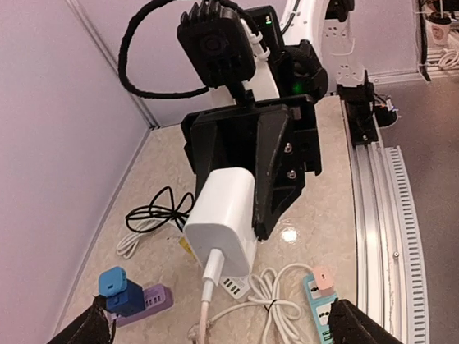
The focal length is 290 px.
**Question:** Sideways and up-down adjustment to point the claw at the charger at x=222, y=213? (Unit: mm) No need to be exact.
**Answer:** right: 2, up: 15

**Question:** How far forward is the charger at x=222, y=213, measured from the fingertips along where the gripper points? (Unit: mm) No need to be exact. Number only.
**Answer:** 48

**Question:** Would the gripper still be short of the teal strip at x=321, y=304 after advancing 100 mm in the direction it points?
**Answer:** yep

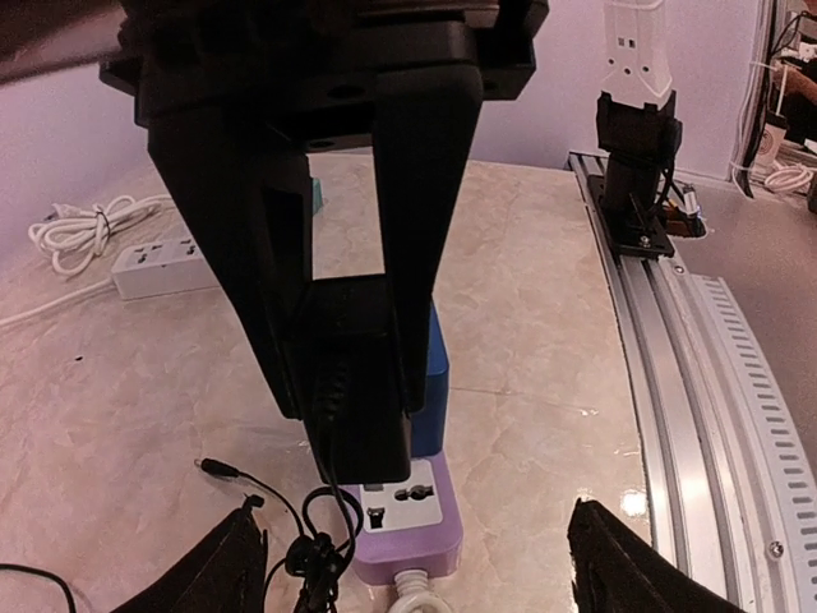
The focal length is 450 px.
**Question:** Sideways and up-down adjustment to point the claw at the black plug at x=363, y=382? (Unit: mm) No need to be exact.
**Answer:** left: 12, up: 28

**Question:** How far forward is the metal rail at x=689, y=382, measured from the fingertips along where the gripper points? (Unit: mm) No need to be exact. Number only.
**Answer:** 156

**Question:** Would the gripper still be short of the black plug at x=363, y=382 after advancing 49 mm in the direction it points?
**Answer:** nope

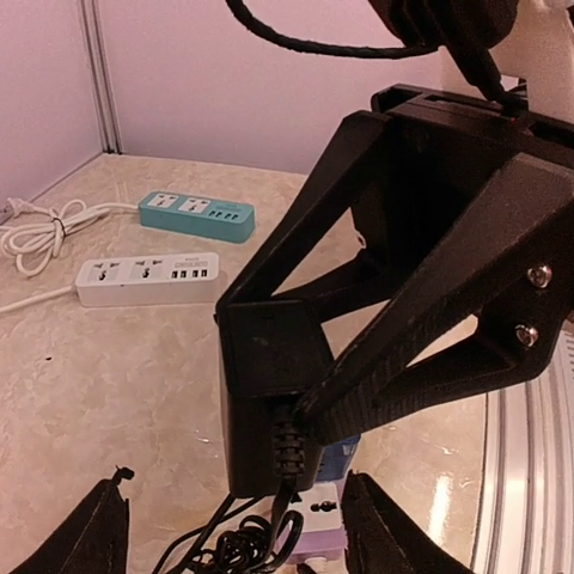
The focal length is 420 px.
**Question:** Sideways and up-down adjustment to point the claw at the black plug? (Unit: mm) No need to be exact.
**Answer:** right: 5, up: 20

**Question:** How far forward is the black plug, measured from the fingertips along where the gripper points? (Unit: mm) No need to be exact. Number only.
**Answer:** 7

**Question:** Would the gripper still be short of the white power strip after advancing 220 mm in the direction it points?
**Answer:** yep

